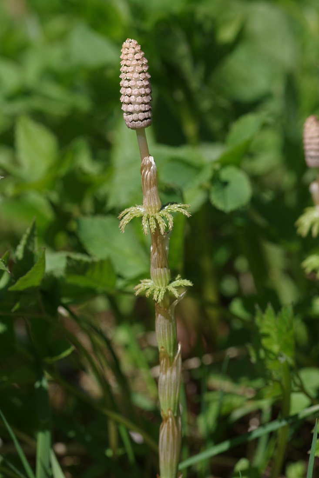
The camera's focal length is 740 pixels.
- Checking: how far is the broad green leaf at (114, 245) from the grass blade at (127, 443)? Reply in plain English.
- The estimated distance from the grass blade at (127, 443) to the broad green leaf at (114, 245) is 6.8cm.
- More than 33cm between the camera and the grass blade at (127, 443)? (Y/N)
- N
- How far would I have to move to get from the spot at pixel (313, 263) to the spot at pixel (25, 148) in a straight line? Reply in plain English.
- Straight-line distance, the spot at pixel (313, 263) to the spot at pixel (25, 148): 14.5cm.
